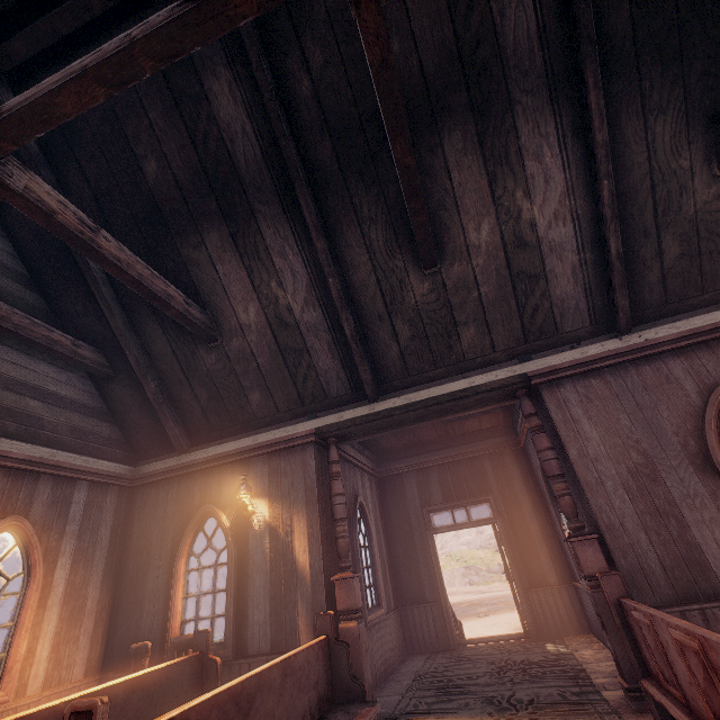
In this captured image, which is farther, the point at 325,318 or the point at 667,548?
the point at 325,318

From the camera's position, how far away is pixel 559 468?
5.04 metres

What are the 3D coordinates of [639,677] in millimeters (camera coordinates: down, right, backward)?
(2828, 2487, -3203)

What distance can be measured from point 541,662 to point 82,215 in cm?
921

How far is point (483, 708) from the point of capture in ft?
14.5

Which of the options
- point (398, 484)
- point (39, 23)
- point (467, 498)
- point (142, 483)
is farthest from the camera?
point (398, 484)

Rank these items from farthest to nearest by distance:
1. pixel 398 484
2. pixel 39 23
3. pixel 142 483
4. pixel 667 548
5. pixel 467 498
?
pixel 398 484 > pixel 467 498 > pixel 142 483 > pixel 39 23 > pixel 667 548

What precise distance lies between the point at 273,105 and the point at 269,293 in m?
2.67

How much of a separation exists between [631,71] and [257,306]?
20.2 feet

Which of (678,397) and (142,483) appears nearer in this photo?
(678,397)

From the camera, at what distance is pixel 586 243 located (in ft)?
17.4

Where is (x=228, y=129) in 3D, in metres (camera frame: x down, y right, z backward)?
(-3.45, -1.97, -5.41)

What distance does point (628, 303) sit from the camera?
5262 millimetres

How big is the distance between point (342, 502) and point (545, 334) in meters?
4.23

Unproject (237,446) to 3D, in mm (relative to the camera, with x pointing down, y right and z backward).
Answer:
(1614, -2289, -6750)

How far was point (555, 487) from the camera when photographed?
16.4 feet

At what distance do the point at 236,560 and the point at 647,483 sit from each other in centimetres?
606

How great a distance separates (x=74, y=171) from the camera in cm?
588

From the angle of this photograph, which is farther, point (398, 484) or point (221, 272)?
point (398, 484)

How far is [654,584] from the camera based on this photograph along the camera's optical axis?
164 inches

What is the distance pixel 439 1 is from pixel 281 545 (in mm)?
7987

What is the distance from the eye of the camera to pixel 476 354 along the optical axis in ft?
19.7

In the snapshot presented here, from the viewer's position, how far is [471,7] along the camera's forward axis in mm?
4613
